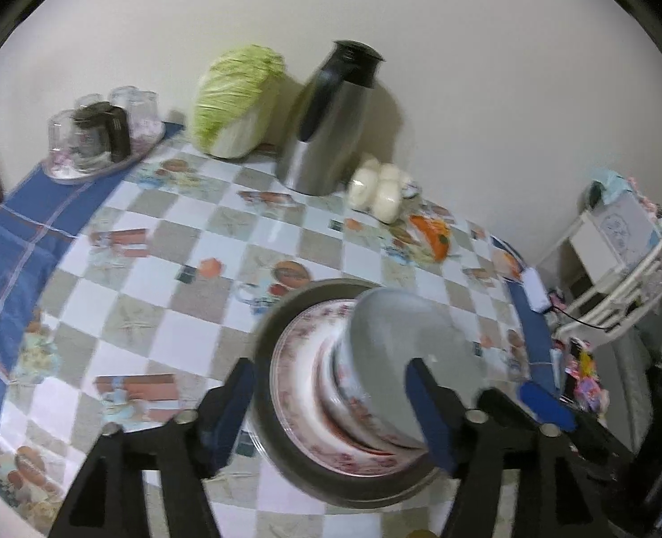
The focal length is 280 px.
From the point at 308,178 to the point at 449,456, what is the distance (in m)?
0.46

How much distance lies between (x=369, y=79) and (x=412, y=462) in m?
0.49

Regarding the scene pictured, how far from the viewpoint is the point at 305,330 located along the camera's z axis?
267mm

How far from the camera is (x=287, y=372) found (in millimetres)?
238

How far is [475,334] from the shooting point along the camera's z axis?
0.41m

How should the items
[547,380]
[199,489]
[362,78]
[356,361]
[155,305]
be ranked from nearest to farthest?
[199,489] → [356,361] → [155,305] → [362,78] → [547,380]

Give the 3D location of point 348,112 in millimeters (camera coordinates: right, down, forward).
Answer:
(27, -246, 380)

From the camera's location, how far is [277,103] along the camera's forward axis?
1.574 ft

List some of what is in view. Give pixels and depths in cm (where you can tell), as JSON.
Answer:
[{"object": "grey bowl", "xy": [401, 342]}, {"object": "floral plate", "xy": [303, 378], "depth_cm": 24.4}, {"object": "round metal pan", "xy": [267, 342], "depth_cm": 23.1}, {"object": "white rack", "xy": [620, 262]}]

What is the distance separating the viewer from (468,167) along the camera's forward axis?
55.6 centimetres

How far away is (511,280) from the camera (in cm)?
58.7

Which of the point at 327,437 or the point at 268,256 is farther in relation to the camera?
the point at 268,256

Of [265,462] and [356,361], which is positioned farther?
[265,462]

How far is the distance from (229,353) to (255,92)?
371 millimetres

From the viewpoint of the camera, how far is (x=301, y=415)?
223 millimetres

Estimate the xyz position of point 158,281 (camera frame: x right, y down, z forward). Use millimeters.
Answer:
(-204, 11, 278)

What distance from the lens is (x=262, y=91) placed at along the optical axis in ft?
1.17

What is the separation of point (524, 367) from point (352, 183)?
484 mm
